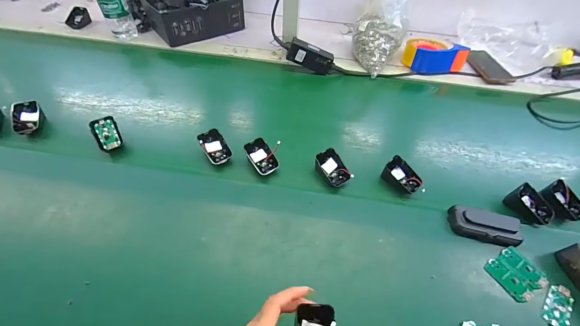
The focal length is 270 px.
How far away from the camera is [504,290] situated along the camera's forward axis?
0.406 m

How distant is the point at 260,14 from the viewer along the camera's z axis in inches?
33.58

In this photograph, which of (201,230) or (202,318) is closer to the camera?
(202,318)

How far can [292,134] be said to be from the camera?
2.941 ft

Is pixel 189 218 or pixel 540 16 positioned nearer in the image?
pixel 189 218

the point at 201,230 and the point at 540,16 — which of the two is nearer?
the point at 201,230

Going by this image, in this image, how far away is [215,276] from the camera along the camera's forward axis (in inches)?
15.62

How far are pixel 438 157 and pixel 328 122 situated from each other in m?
0.367

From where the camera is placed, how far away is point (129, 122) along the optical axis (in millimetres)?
587

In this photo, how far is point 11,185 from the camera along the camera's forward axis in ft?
1.563

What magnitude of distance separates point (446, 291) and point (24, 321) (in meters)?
0.573

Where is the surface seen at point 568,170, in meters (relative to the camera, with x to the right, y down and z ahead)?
(0.580, 0.015, 0.570)

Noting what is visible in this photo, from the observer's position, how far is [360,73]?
0.756 meters

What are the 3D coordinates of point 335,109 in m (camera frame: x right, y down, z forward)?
(0.140, -0.167, 0.848)

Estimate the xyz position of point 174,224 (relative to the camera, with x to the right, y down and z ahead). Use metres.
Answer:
(-0.188, 0.101, 0.447)

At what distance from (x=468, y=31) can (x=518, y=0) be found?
1.516ft

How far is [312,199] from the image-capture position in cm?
48.0

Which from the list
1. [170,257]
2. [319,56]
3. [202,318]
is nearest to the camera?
[202,318]

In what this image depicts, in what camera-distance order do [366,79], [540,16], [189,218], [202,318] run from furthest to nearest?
[540,16] > [366,79] > [189,218] > [202,318]

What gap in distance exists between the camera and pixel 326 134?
34.70 inches

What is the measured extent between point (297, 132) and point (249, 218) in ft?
1.603

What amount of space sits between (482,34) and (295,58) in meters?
0.607

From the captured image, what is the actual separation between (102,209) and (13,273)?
12.8cm
